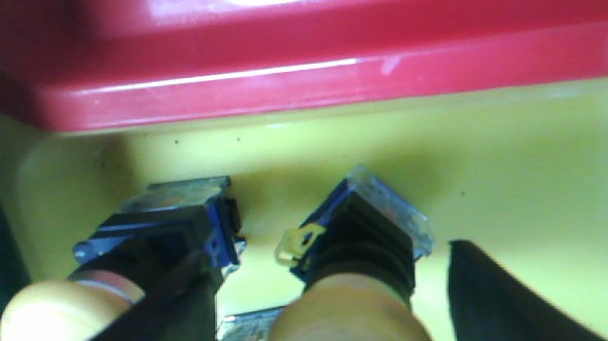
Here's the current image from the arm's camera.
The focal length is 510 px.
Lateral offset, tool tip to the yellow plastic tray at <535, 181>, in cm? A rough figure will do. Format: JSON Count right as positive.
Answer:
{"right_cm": 7}
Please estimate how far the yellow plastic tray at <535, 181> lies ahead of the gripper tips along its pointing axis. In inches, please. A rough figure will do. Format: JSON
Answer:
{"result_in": 2}
